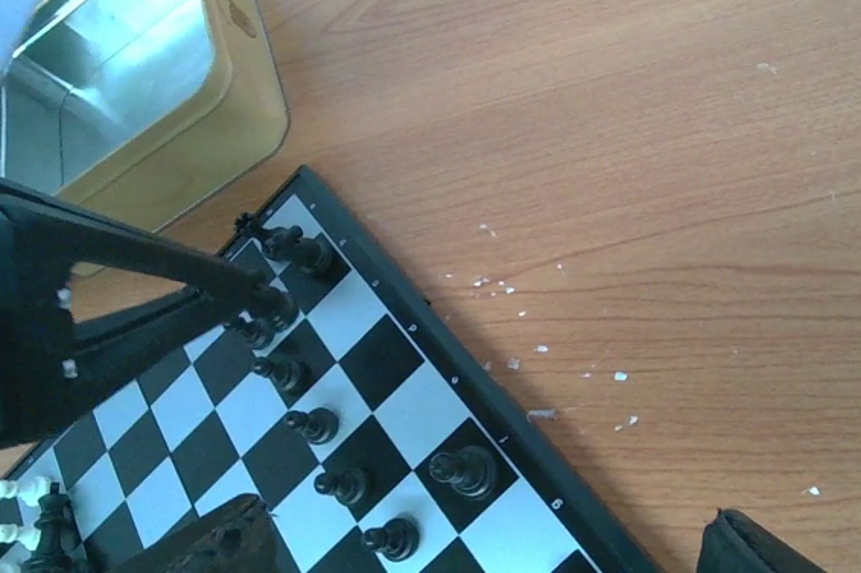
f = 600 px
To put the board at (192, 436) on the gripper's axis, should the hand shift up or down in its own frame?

Go down.

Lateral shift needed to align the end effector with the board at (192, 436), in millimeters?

Best guess: 144 mm to the left.

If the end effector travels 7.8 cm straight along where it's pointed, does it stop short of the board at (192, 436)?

yes

